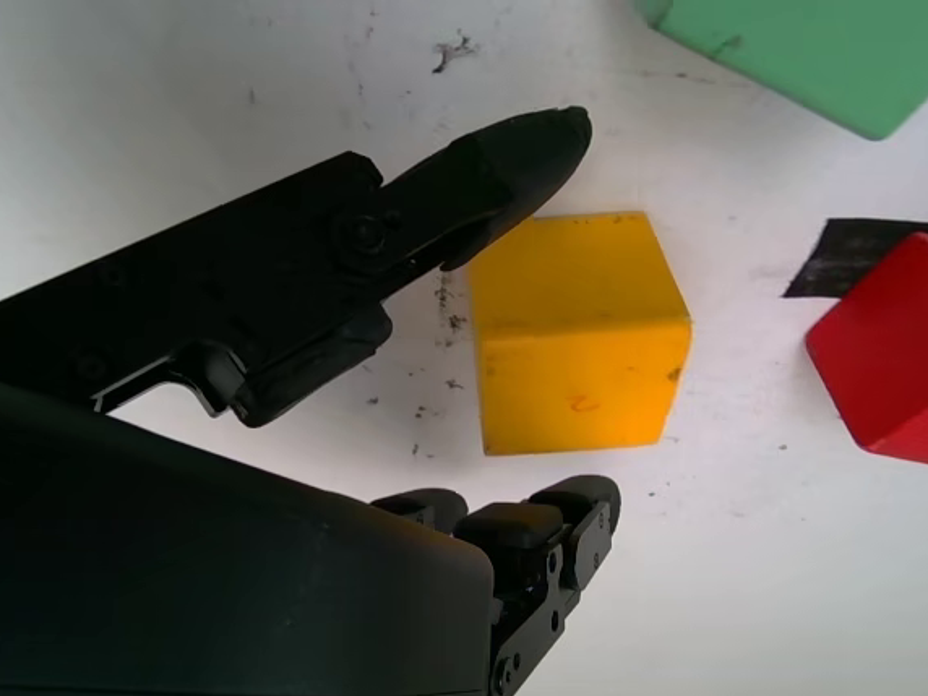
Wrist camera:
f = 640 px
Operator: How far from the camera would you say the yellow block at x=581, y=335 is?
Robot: ~14.8 centimetres.
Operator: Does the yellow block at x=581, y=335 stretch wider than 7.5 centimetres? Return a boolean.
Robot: False
